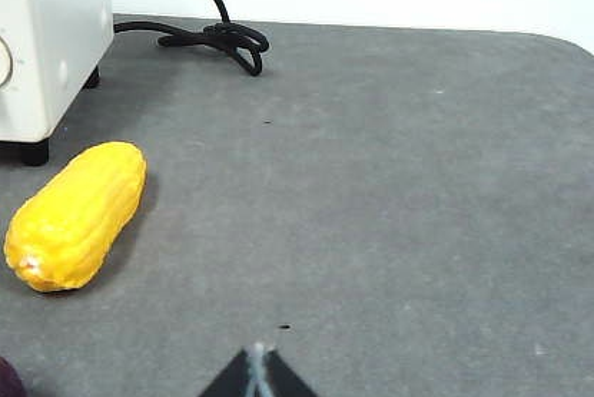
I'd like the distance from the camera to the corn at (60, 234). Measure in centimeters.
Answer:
The camera is 30.3 centimetres from the corn at (60, 234).
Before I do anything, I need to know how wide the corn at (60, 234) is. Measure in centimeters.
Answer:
It's about 4.7 centimetres across.
